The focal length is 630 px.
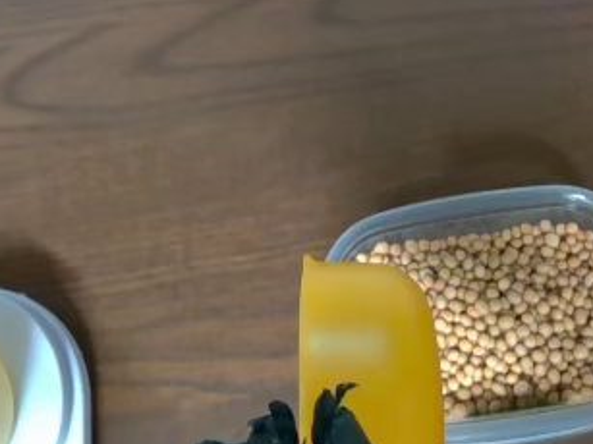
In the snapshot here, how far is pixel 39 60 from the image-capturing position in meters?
0.470

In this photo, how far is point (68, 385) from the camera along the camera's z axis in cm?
35.4

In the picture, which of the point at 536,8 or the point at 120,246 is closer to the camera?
the point at 120,246

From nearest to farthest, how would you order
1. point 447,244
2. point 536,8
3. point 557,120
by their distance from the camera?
point 447,244 → point 557,120 → point 536,8

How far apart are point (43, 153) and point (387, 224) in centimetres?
25.9

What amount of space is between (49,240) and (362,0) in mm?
276

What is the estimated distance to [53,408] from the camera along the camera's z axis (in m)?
0.343

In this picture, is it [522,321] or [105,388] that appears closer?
[522,321]

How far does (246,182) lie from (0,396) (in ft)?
0.635

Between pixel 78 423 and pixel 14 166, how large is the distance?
0.634ft

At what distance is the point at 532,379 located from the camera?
30.3 cm

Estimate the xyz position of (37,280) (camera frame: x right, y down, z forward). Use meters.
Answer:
(-0.170, 0.039, 0.409)

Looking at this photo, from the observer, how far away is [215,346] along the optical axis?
38.0 centimetres

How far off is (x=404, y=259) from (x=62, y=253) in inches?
8.95

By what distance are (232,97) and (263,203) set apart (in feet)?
0.277

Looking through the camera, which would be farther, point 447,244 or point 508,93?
point 508,93

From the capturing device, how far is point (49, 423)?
340 millimetres

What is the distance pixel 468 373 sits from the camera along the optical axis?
0.306 meters

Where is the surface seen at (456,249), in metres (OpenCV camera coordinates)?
(0.084, 0.015, 0.332)

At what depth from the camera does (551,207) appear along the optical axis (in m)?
0.324

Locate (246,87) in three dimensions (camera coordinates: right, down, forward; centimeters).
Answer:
(-3.5, -9.4, 44.2)

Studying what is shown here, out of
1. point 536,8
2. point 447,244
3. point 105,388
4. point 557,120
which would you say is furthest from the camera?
point 536,8

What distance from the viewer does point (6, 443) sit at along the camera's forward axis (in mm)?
329
